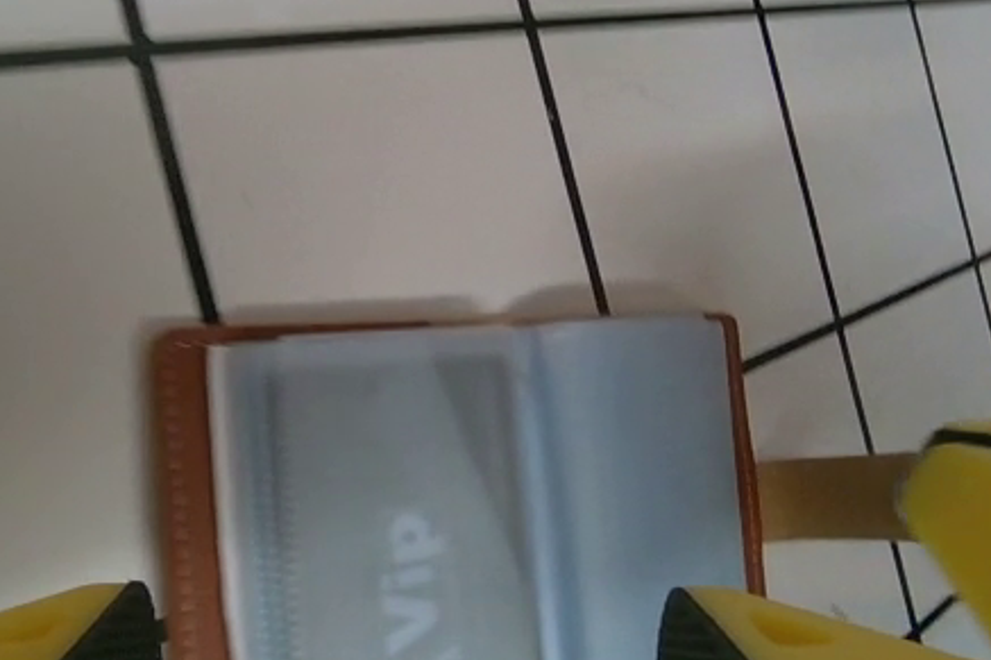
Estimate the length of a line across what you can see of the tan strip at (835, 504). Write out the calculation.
Real size ≈ 2.0 cm
Endpoints: (835, 459), (835, 538)
Size in pixels = 538 − 459 = 79 px
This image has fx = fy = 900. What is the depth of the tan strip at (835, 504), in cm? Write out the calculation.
Depth = focal length × real size ÷ size in pixels = 900 × 2.0 ÷ 79 = 22.8 cm
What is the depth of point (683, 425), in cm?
21.6
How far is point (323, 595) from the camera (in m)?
0.158
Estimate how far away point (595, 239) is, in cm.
22.2
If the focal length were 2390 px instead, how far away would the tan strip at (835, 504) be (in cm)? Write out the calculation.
Depth = focal length × real size ÷ size in pixels = 2390 × 2.0 ÷ 79 = 60.5 cm
